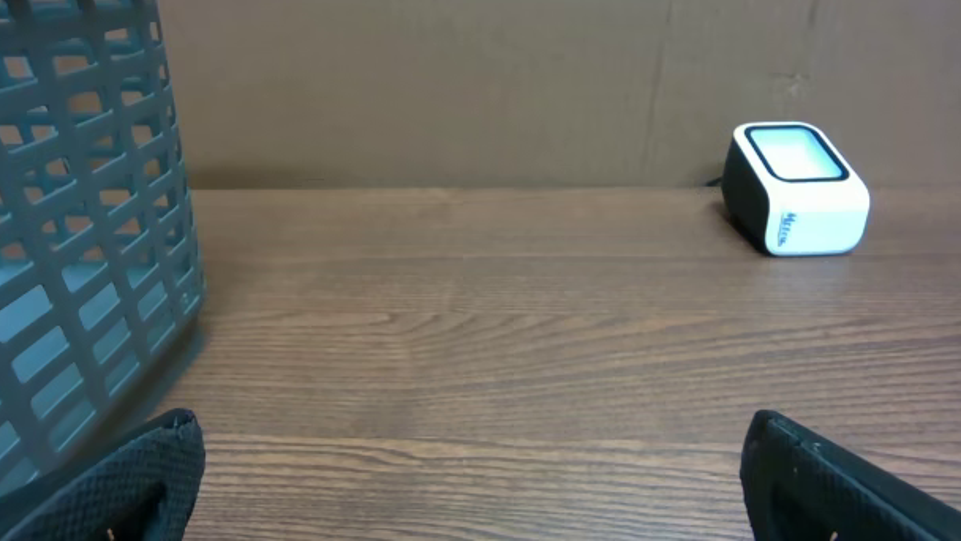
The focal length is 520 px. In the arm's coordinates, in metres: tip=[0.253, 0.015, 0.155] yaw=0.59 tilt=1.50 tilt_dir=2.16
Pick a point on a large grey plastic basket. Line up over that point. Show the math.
Large grey plastic basket: at (81, 271)
Spot straight below the gripper: below the picture
Error right in the picture ≈ -0.191 m
Error up in the picture ≈ 0.148 m
Picture right, in the arm's axes = (cos(yaw), sin(yaw)) = (cos(0.59), sin(0.59)) = (0.831, 0.556)
Picture up, in the arm's axes = (-sin(yaw), cos(yaw)) = (-0.556, 0.831)
Move = error right · picture right + error up · picture up = -0.191 · (0.831, 0.556) + 0.148 · (-0.556, 0.831) = (-0.241, 0.017) m
Target = tip + move = (0.253, 0.015) + (-0.241, 0.017) = (0.012, 0.032) m
Length of the move = √((-0.241)² + 0.017²) = 0.242 m
Lined up before the move (within 0.02 m)? 0.242 ≥ 0.02, so no
